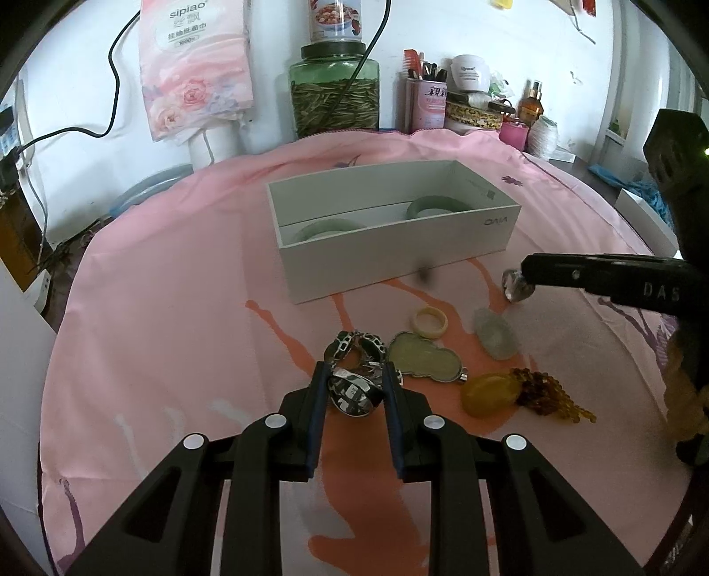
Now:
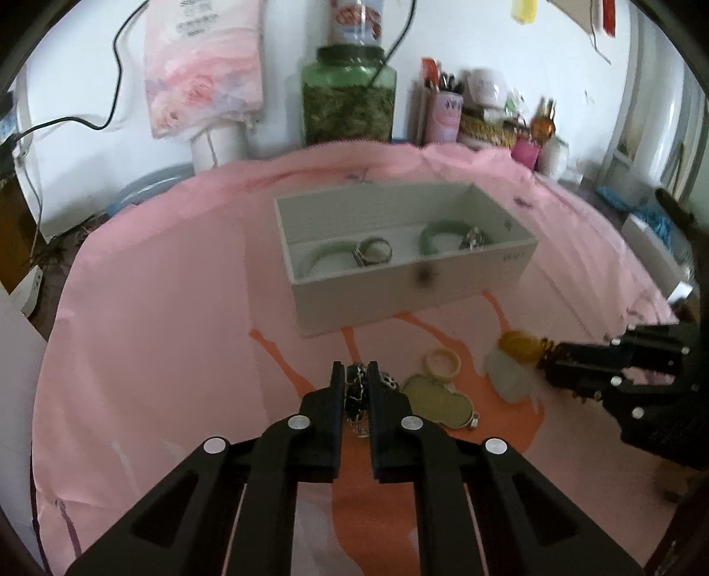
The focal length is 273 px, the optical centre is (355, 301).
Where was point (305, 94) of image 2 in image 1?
[293, 91]
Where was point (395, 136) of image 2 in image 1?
[382, 126]
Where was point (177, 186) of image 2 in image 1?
[177, 184]
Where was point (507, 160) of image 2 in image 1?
[494, 142]
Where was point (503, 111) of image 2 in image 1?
[487, 95]
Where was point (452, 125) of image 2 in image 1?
[438, 111]
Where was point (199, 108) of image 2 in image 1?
[194, 110]
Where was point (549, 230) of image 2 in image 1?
[537, 203]
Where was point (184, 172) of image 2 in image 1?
[183, 172]
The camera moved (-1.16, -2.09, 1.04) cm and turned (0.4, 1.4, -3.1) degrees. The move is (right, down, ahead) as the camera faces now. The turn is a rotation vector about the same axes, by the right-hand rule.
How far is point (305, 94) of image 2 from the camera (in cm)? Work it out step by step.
In image 1: (293, 91)
Lens distortion: too large to triangulate
Estimated depth ≈ 25.6 cm
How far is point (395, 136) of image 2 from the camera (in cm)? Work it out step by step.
In image 1: (382, 126)
Lens distortion: too large to triangulate
Estimated depth ≈ 39.4 cm
